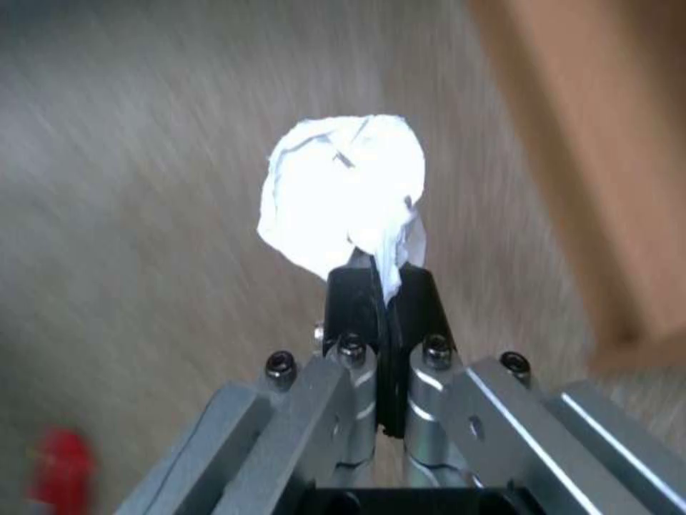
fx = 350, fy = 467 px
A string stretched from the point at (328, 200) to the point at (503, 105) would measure 29.9 centimetres.
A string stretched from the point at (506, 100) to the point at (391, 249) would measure 30.0 centimetres.
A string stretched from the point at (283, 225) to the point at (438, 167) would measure 23.5 centimetres.
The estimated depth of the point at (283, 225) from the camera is 14.4 centimetres.
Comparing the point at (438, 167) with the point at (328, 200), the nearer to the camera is the point at (328, 200).
